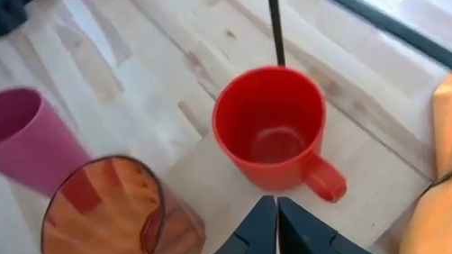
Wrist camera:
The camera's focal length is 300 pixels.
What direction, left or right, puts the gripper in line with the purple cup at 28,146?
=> left
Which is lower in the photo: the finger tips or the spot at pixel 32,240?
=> the spot at pixel 32,240
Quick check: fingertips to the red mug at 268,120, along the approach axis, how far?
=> 19.4 cm
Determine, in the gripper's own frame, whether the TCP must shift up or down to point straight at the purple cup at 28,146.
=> down
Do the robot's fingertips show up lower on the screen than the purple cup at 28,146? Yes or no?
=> yes
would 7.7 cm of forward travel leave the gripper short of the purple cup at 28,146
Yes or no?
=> yes
